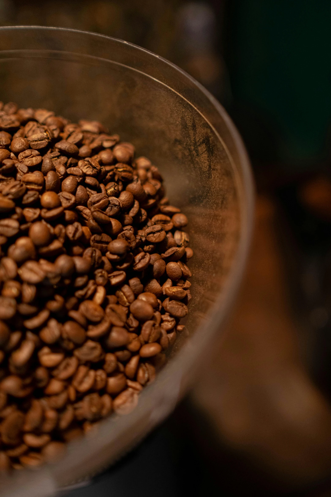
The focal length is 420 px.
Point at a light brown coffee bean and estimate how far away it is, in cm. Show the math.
Location: (33, 416)
Edges: (28, 431), (38, 400)
Size in pixels = sqrt((38 - 28)**2 + (431 - 400)**2) = 33 px
True size ~ 1.0 cm
Distance = focal length * true size / size in pixels = 420 * 1.0 / 33 = 12.7 cm
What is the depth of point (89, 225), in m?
0.162
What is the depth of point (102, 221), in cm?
16.1
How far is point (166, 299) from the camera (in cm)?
16.9
